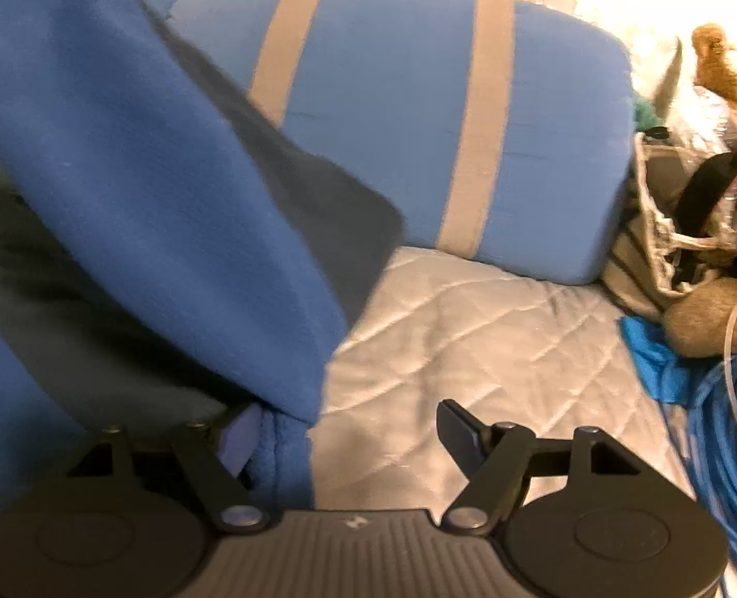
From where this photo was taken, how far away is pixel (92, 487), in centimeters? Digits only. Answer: 5.2
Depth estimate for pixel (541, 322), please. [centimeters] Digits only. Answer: 32.4
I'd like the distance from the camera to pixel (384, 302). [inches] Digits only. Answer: 12.0
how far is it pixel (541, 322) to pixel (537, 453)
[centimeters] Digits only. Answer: 26.8
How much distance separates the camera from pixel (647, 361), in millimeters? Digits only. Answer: 294
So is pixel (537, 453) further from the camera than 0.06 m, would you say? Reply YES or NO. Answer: YES.
